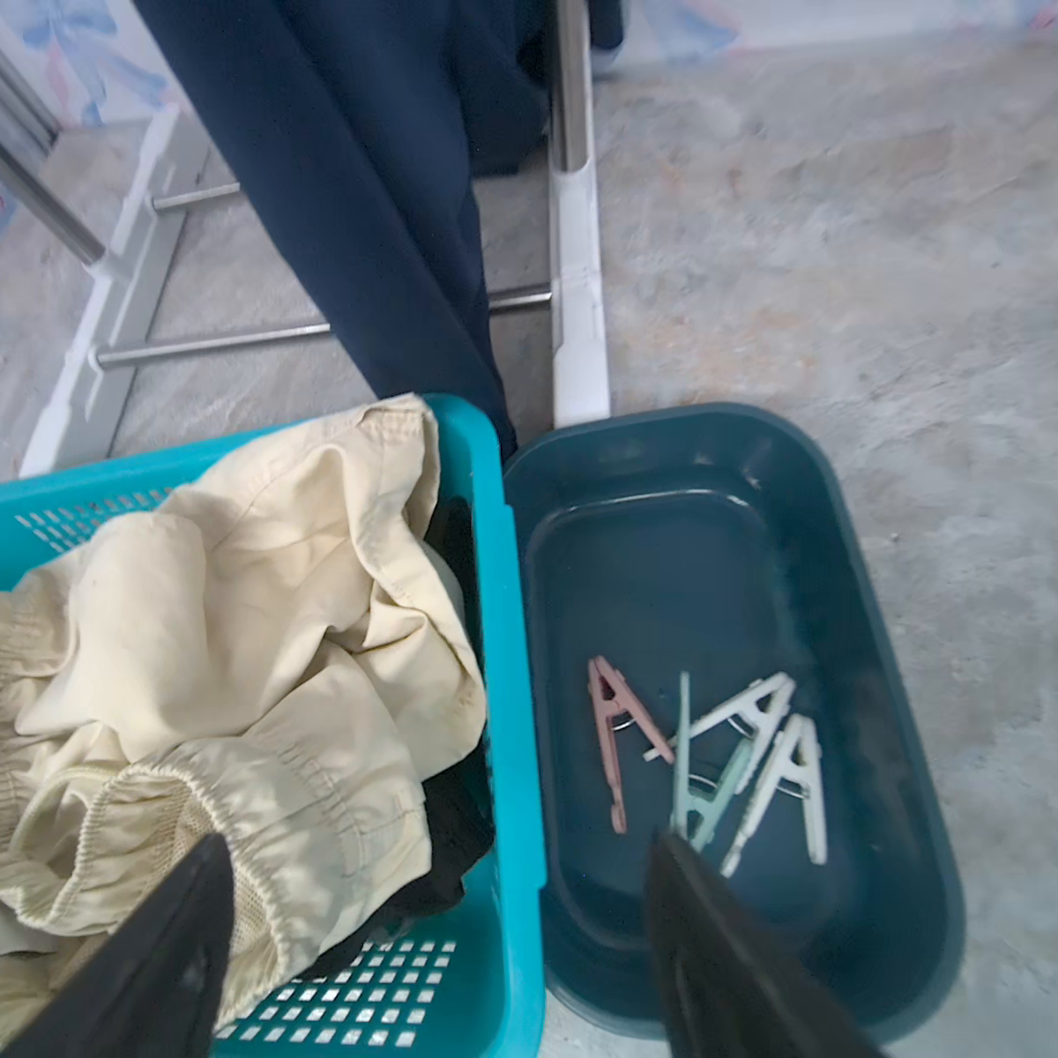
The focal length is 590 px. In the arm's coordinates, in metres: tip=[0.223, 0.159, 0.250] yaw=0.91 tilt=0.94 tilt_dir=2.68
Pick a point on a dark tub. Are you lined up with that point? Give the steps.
Dark tub: at (696, 511)
Spot straight below the gripper: (574, 846)
Gap right in the picture ≈ 0.083 m
Gap up in the picture ≈ 0.164 m
Picture right, in the arm's axes = (cos(yaw), sin(yaw)) = (cos(0.91), sin(0.91)) = (0.614, 0.790)
Picture up, in the arm's axes = (-sin(yaw), cos(yaw)) = (-0.790, 0.614)
Move = gap right × picture right + gap up × picture up = 0.083 × (0.614, 0.790) + 0.164 × (-0.790, 0.614) = (-0.079, 0.166) m
Goal = tip + move = (0.223, 0.159) + (-0.079, 0.166) = (0.144, 0.325) m
Distance to move = √((-0.079)² + 0.166²) = 0.184 m
Lined up (within 0.02 m)? 0.184 ≥ 0.02, so no
